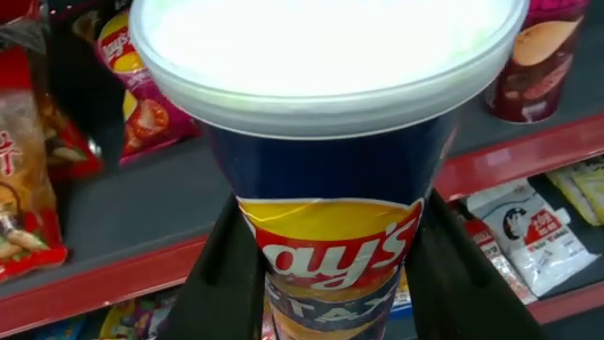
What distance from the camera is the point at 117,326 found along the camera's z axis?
2.452 ft

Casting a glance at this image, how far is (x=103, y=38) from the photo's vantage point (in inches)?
17.91

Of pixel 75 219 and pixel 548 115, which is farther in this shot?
pixel 75 219

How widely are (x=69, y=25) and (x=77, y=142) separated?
158mm

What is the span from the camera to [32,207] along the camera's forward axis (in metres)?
0.38

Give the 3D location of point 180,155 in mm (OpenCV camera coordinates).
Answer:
(-149, -16, 455)

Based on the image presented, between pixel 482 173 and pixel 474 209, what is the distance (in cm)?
42.2

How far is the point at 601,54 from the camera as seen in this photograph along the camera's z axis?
413mm

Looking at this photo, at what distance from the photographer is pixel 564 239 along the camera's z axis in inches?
26.42

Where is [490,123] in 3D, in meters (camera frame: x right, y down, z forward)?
(0.188, -0.046, 0.372)

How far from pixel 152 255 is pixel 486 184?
33.2 cm

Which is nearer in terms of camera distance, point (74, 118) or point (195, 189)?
point (195, 189)

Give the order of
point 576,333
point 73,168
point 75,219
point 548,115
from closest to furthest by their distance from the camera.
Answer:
point 548,115, point 75,219, point 73,168, point 576,333

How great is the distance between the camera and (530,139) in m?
0.35

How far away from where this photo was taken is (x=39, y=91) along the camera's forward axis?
47.9 centimetres

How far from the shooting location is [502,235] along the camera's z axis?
27.15 inches

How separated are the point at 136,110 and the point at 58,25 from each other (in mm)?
181

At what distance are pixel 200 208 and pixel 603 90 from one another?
421 mm

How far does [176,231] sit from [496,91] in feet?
1.12

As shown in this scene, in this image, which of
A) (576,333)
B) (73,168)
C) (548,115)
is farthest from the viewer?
(576,333)

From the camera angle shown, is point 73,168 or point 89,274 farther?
point 73,168

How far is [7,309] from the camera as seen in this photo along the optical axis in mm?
360

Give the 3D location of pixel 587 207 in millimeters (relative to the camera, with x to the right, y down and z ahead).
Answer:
(566, 74, 725)
